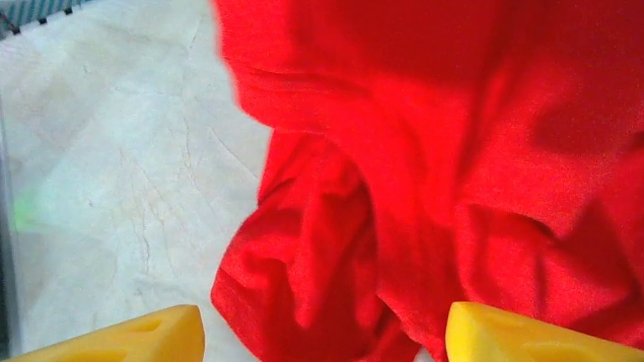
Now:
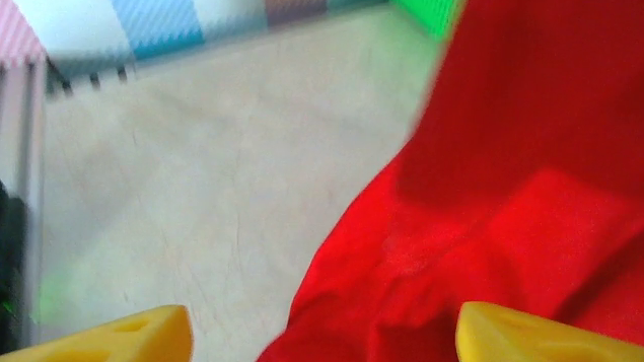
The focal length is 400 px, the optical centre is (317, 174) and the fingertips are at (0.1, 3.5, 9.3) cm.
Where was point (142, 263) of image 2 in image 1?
[102, 174]
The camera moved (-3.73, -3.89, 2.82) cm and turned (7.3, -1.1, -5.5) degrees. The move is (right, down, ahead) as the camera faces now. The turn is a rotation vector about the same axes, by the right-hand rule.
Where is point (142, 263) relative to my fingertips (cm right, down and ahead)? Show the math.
Same point in image 1: (102, 174)
Lens distortion: small
Corrected for the turn = (102, 174) rotated by (-7.3, 1.1, 5.5) degrees = (109, 205)
Parallax in y = 205 - 263 = -58 px
Pixels from centre = 205 - 174 = 31 px
Depth = (focal length * move down - pixels from centre * move ahead) / parallax = (400 * (-3.89) - 31 * 2.82) / (-58) = (-1556 - 87.42) / (-58) = -1643.42 / (-58) = 28.3 cm
Right of the camera ~ -12.6 cm
Down from the camera ~ 6.3 cm
From the fingertips = (right, down, depth) - fingertips = (-12.6, 6.3, 28.3) - (0.1, 3.5, 9.3) = (-12.7, 2.8, 19.0) cm
Is that point where the fingertips would close? no
